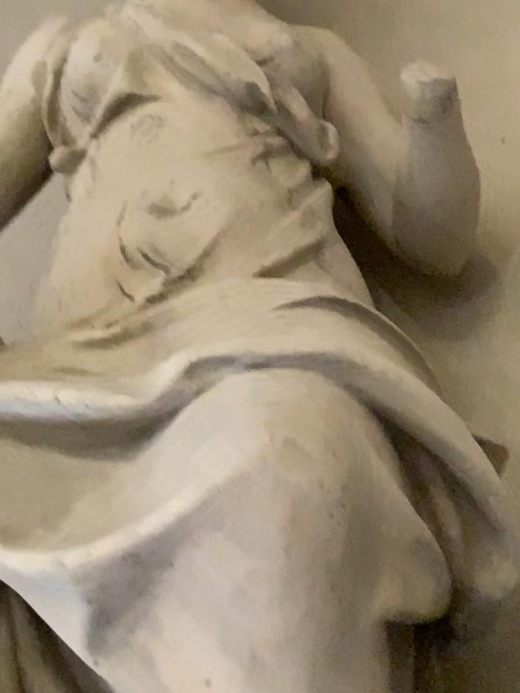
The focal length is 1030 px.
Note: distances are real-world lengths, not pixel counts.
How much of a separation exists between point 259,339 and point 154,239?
59cm

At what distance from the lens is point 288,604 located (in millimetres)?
1100

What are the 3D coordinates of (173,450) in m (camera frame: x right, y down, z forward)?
(-0.10, 0.12, 1.18)

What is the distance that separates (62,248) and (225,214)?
1.16 ft

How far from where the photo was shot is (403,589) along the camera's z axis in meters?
1.27

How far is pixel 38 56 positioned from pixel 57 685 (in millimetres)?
1557

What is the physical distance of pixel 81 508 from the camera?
122cm

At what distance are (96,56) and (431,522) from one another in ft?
4.24

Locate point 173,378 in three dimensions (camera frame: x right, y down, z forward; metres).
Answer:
(-0.11, 0.04, 1.27)

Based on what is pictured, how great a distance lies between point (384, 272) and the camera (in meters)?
2.50

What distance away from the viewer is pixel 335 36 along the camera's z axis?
2925 mm

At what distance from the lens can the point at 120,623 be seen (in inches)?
45.0

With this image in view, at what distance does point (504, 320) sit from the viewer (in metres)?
2.41

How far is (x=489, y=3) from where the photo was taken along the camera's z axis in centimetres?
275

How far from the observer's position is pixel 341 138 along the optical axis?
2.29 metres

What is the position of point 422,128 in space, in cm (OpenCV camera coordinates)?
(32, -43, 207)

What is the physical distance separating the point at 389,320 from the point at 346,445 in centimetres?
99
